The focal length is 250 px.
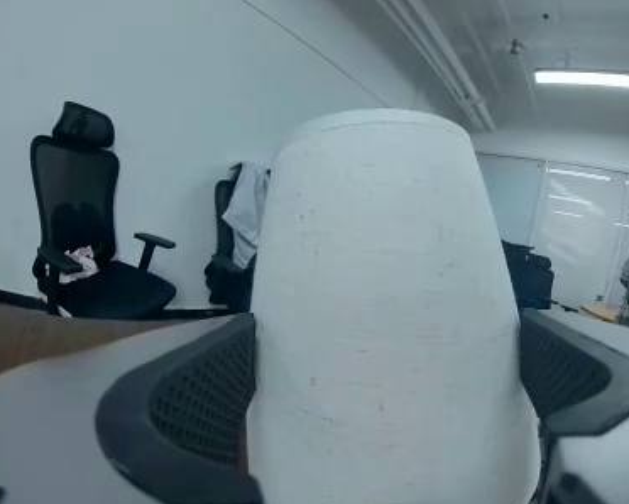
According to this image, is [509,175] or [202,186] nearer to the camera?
[202,186]

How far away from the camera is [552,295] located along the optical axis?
2.299m

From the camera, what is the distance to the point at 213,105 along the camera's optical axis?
143.3cm

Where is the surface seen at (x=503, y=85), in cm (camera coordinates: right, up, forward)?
(267.8, 238.6, 250.6)

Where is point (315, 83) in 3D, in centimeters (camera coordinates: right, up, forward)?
(-5.4, 127.1, 171.3)

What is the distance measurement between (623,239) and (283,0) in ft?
13.858

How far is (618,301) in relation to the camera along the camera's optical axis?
1.682 metres

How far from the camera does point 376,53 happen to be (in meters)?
1.888

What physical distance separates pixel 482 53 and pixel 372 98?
1571 millimetres

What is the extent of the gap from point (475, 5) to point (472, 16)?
15.5 cm

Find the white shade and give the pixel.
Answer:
(391,315)

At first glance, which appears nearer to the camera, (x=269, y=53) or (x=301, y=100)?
(x=269, y=53)

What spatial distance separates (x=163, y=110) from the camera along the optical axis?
4.277 ft

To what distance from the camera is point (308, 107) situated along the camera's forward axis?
5.762ft

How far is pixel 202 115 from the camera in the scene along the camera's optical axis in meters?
1.423

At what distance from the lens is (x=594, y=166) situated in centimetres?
179.2

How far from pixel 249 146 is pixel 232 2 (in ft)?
3.181

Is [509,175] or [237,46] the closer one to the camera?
[237,46]
